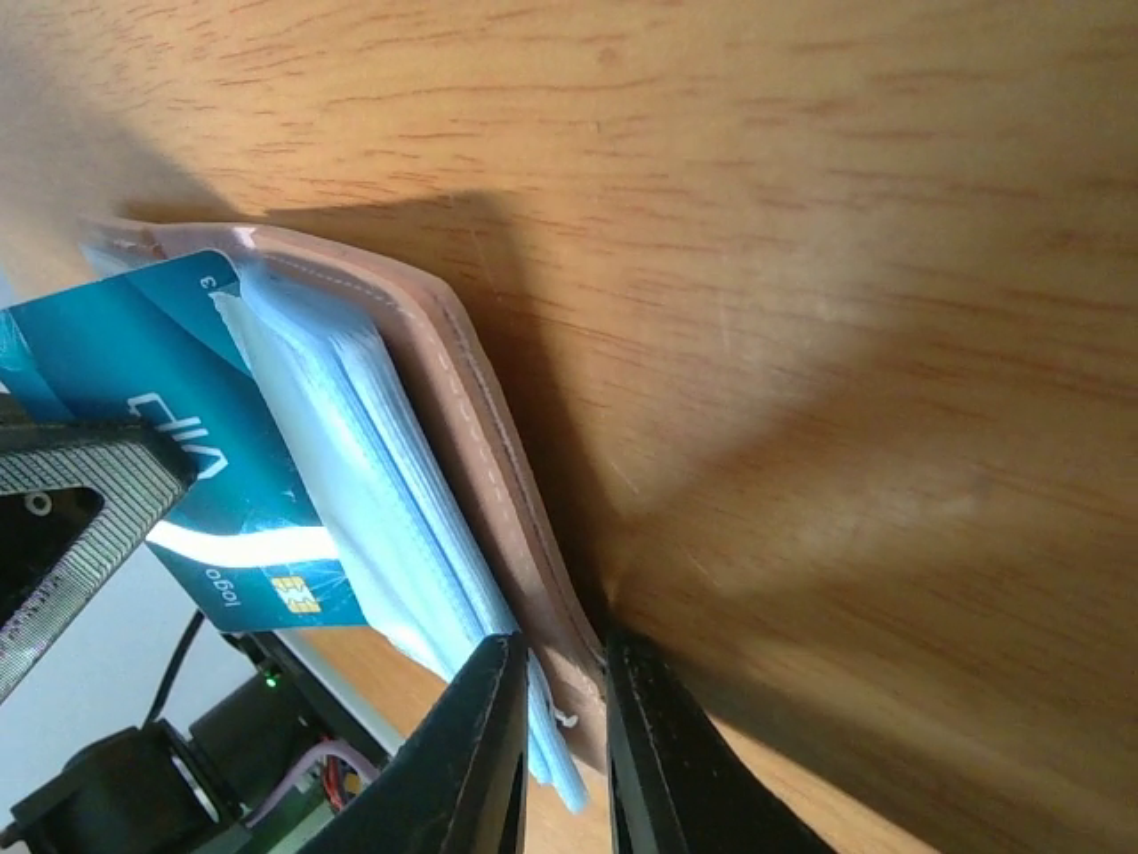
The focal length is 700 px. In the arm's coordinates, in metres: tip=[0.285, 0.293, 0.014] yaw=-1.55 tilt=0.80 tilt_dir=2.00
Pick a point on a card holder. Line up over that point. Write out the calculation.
Card holder: at (420, 319)
Spot straight below the gripper: (572, 666)
Error right in the image ≈ -0.021 m
Error up in the image ≈ 0.048 m
Image right, in the arm's axes = (cos(yaw), sin(yaw)) = (cos(-1.55), sin(-1.55)) = (0.021, -1.000)
Image up, in the arm's axes = (-sin(yaw), cos(yaw)) = (1.000, 0.021)
Move = error right × image right + error up × image up = -0.021 × (0.021, -1.000) + 0.048 × (1.000, 0.021) = (0.048, 0.022) m
Goal = tip + move = (0.285, 0.293) + (0.048, 0.022) = (0.333, 0.315) m
Length of the move = √(0.048² + 0.022²) = 0.053 m
Lined up before moving (within 0.02 m)? 0.053 ≥ 0.02, so no
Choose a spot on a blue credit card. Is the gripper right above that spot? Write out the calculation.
Blue credit card: at (136, 342)
Spot straight below the gripper: (572, 666)
Error right in the image ≈ -0.091 m
Error up in the image ≈ 0.018 m
Image right, in the arm's axes = (cos(yaw), sin(yaw)) = (cos(-1.55), sin(-1.55)) = (0.021, -1.000)
Image up, in the arm's axes = (-sin(yaw), cos(yaw)) = (1.000, 0.021)
Move = error right × image right + error up × image up = -0.091 × (0.021, -1.000) + 0.018 × (1.000, 0.021) = (0.016, 0.091) m
Goal = tip + move = (0.285, 0.293) + (0.016, 0.091) = (0.301, 0.384) m
Length of the move = √(0.016² + 0.091²) = 0.092 m
Lined up (within 0.02 m)? 0.092 ≥ 0.02, so no
